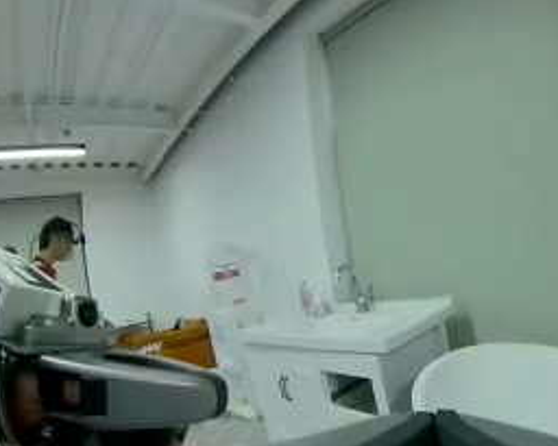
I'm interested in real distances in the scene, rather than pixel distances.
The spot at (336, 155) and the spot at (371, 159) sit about 30.1 centimetres from each other.
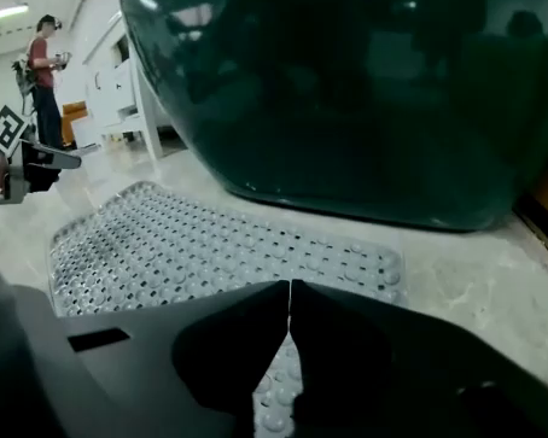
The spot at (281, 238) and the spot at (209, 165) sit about 25.7 centimetres from each other.
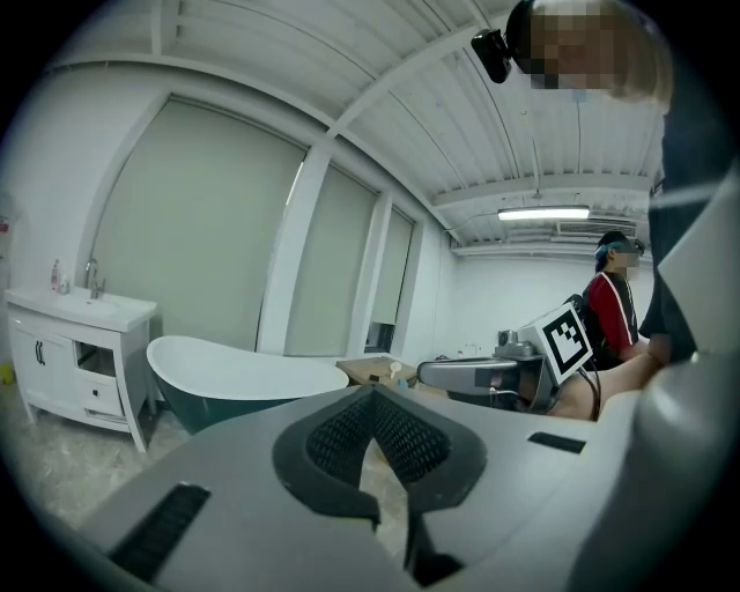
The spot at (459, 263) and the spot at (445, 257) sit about 55.6 centimetres from each other.
